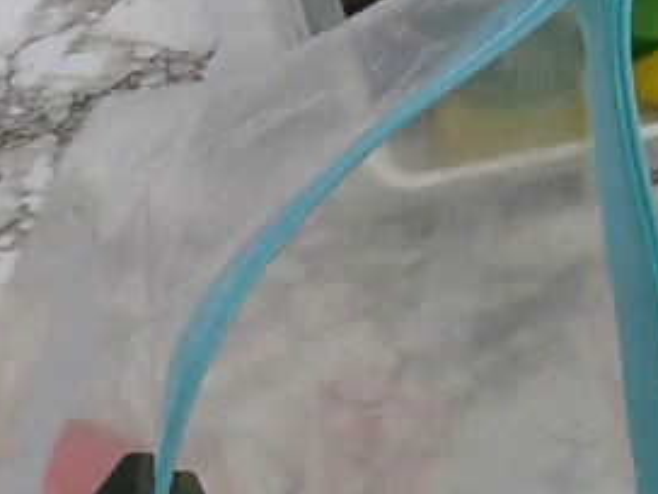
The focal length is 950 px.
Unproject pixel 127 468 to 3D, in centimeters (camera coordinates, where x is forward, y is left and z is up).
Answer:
(13.2, 2.9, -3.2)

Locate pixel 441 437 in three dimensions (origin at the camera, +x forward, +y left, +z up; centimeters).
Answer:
(45.4, -5.3, -9.0)

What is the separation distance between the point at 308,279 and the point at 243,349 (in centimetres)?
4.7

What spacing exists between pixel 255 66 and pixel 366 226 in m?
0.09

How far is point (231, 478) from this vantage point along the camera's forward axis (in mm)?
420

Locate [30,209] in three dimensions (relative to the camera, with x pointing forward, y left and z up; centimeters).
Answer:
(42.5, 13.6, 1.8)

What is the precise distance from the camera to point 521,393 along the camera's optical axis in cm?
47.1

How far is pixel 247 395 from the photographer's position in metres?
0.43

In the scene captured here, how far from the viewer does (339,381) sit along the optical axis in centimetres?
44.6

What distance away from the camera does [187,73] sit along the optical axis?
0.46 meters

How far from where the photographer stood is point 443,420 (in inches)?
17.96

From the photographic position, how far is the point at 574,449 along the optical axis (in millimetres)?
472

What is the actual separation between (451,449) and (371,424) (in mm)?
41

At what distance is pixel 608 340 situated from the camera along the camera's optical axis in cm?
49.1

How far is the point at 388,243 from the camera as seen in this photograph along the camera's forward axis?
1.544ft
